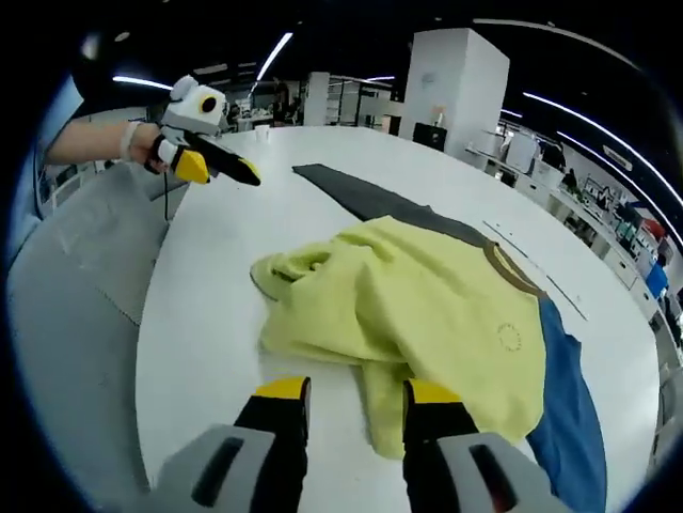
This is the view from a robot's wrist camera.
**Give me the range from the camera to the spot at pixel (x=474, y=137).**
I'd say 213.2 centimetres.

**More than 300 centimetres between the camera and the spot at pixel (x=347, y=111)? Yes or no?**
Yes.

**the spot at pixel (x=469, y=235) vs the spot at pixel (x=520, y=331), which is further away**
The spot at pixel (x=469, y=235) is farther.

